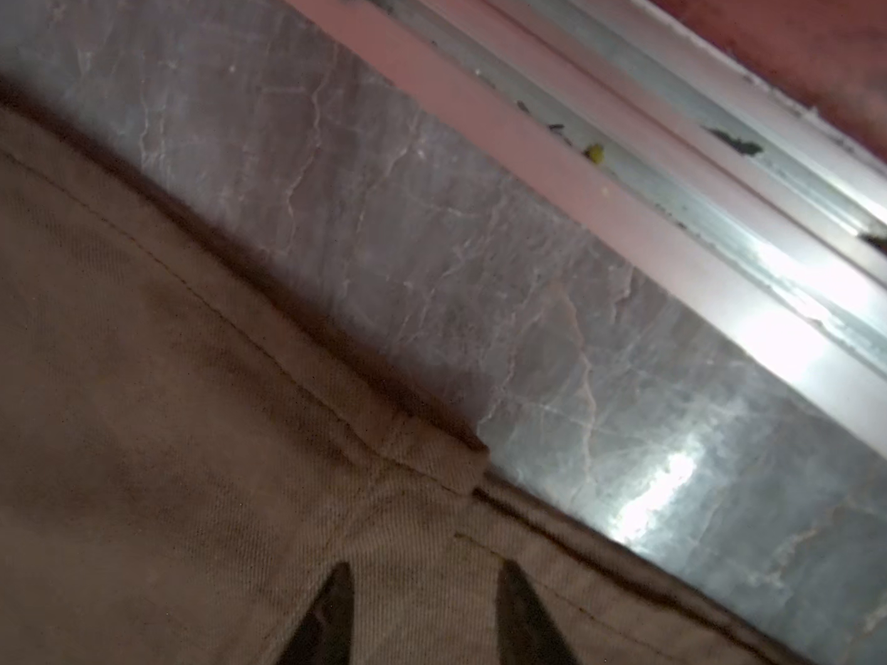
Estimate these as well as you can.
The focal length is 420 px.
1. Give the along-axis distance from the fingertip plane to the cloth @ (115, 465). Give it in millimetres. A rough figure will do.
roughly 47 millimeters
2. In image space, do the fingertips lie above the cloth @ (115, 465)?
no
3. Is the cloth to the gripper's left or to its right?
left
